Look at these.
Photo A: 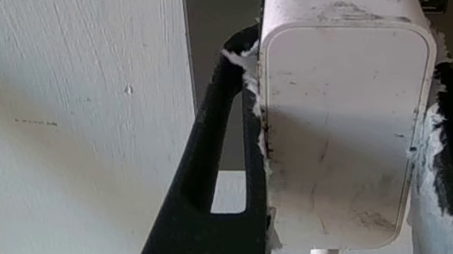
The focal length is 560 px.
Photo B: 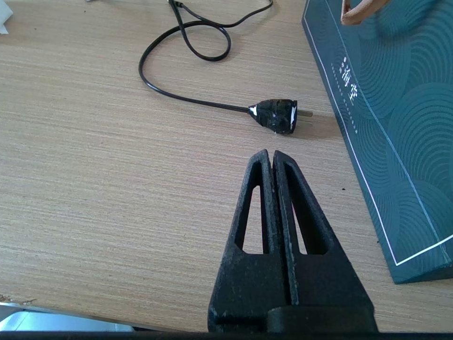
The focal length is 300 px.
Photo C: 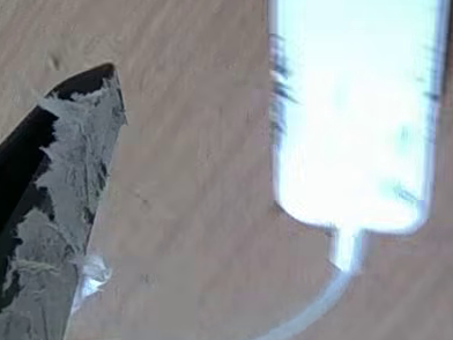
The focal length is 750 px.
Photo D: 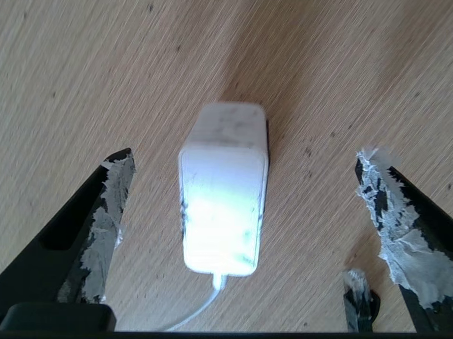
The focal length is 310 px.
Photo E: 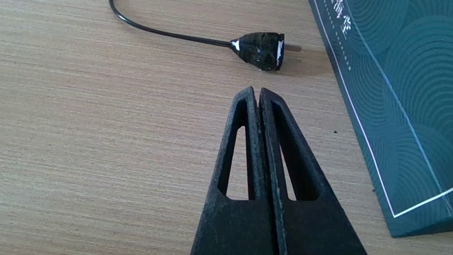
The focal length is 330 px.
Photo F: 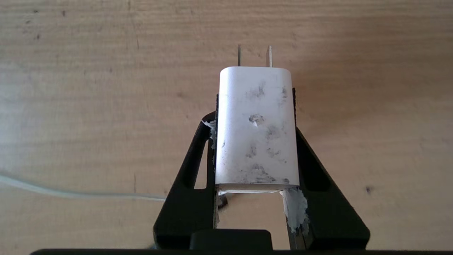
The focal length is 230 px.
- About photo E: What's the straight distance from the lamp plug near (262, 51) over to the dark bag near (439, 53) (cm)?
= 12.3
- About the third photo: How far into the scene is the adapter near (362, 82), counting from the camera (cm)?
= 12.8
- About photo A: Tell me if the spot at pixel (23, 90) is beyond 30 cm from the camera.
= no
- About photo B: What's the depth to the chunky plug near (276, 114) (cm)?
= 25.4
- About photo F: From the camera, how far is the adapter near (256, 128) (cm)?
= 9.3
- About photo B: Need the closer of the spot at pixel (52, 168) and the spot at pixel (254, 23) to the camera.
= spot at pixel (52, 168)
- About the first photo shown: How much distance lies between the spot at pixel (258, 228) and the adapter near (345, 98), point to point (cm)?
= 3.1
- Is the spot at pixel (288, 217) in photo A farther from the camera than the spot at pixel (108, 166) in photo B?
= no
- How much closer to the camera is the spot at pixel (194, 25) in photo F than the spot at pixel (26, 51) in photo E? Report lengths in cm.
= 13.1
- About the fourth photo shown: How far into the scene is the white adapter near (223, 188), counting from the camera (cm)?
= 9.9
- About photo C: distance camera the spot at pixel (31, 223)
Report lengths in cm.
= 9.3
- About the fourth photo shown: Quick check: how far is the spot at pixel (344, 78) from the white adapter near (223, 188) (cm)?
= 8.9
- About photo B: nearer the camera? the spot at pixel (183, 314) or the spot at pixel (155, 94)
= spot at pixel (183, 314)
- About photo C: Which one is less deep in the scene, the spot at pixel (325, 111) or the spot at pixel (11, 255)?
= spot at pixel (11, 255)
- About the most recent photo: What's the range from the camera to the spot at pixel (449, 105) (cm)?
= 16.6
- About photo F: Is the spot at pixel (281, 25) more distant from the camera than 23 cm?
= no
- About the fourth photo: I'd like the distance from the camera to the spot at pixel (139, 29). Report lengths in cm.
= 15.1
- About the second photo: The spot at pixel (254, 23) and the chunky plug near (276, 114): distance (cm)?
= 16.0
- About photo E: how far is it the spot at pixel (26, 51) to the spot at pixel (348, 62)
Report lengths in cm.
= 25.3
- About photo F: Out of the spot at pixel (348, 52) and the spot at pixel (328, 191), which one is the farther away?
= spot at pixel (348, 52)
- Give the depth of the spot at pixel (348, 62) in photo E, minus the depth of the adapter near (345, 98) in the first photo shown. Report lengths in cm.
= 14.1
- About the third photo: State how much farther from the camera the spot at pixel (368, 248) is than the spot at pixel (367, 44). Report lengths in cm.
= 7.1
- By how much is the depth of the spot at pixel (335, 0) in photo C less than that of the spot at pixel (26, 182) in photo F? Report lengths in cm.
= 3.9
